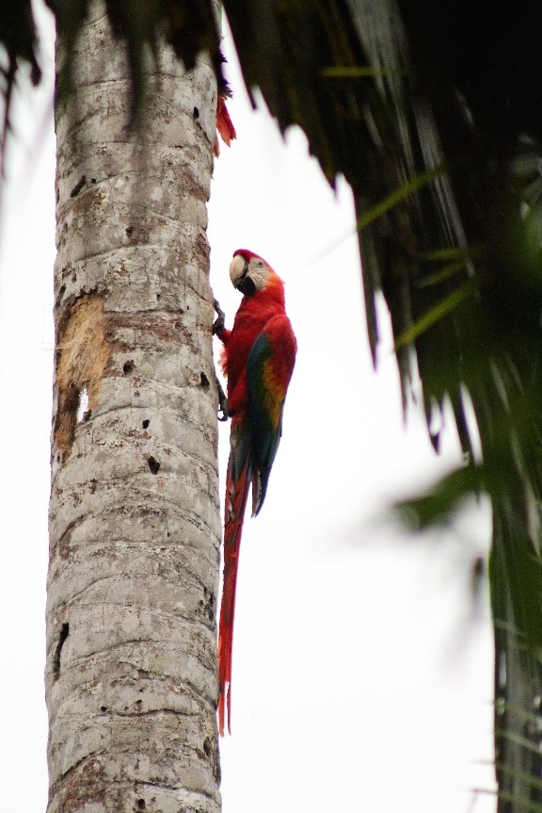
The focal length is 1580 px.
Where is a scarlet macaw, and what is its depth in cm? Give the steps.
Pixel: (251, 418)
Edge pixels: (221, 731), (263, 260)
Size in pixels = √((263 − 221)² + (731 − 260)²) = 473 px
True size ≈ 92.9 cm
Distance = focal length × true size / size in pixels = 1580 × 92.9 / 473 = 310.3 cm
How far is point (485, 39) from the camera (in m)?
1.46
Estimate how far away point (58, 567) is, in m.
2.20
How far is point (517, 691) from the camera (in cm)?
148.5
